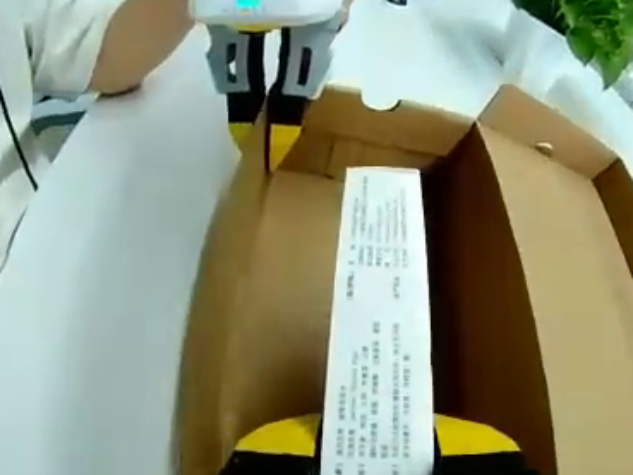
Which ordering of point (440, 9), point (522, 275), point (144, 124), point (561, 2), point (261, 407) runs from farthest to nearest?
point (440, 9)
point (561, 2)
point (144, 124)
point (261, 407)
point (522, 275)

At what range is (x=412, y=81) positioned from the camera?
45.0cm

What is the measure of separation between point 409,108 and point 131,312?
9.44 inches

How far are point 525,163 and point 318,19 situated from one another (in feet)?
0.615

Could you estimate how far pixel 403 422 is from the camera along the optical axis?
0.274ft

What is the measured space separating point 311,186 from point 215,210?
8.2cm

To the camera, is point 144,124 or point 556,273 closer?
point 556,273

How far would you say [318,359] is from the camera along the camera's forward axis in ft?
0.717

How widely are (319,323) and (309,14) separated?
0.181 m

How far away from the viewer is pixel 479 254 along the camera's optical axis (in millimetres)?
215

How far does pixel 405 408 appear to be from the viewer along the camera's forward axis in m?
0.086

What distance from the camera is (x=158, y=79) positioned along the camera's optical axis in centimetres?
37.6

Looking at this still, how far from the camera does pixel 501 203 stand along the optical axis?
0.199m

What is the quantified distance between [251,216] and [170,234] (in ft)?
0.237

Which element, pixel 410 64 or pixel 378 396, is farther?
pixel 410 64

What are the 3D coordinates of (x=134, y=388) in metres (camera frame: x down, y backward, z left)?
(0.091, -0.191, 0.116)

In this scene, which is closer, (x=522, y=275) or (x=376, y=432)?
(x=376, y=432)

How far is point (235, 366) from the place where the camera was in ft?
0.684

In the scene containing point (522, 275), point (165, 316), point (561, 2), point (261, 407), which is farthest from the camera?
point (561, 2)

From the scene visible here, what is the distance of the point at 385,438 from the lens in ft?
0.267

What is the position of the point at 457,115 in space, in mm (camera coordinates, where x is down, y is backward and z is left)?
(-92, -244, -102)

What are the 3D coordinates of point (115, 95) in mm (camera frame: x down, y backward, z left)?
(-166, -353, 239)

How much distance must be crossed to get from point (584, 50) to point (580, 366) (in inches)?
21.86
